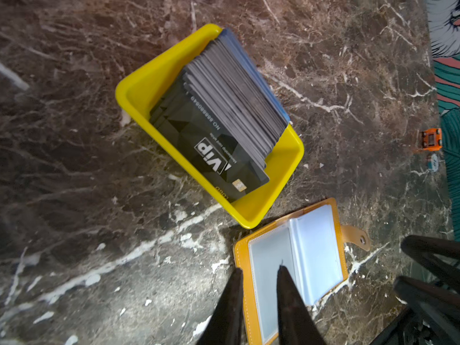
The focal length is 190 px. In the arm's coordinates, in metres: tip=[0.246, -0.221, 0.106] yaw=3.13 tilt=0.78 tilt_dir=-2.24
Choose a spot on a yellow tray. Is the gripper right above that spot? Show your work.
Yellow tray: at (142, 88)
Spot straight below the gripper: (201, 239)
Error right in the picture ≈ -0.053 m
Error up in the picture ≈ 0.104 m
Picture right, in the arm's axes = (cos(yaw), sin(yaw)) = (cos(3.13), sin(3.13)) = (-1.000, 0.012)
Picture up, in the arm's axes = (-sin(yaw), cos(yaw)) = (-0.012, -1.000)
Move = error right × picture right + error up × picture up = -0.053 × (-1.000, 0.012) + 0.104 × (-0.012, -1.000) = (0.052, -0.105) m
New position = tip + move = (0.246, -0.221) + (0.052, -0.105) = (0.298, -0.326) m
Distance to move = √(0.052² + (-0.105)²) = 0.117 m
Lined up (within 0.02 m)? 0.117 ≥ 0.02, so no
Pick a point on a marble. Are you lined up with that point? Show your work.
Marble: at (111, 241)
Spot straight below the gripper: (201, 239)
Error right in the picture ≈ -0.066 m
Error up in the picture ≈ 0.006 m
Picture right, in the arm's axes = (cos(yaw), sin(yaw)) = (cos(3.13), sin(3.13)) = (-1.000, 0.012)
Picture up, in the arm's axes = (-sin(yaw), cos(yaw)) = (-0.012, -1.000)
Move = error right × picture right + error up × picture up = -0.066 × (-1.000, 0.012) + 0.006 × (-0.012, -1.000) = (0.066, -0.007) m
New position = tip + move = (0.246, -0.221) + (0.066, -0.007) = (0.312, -0.228) m
Distance to move = √(0.066² + (-0.007)²) = 0.066 m
Lined up (within 0.02 m)? 0.066 ≥ 0.02, so no
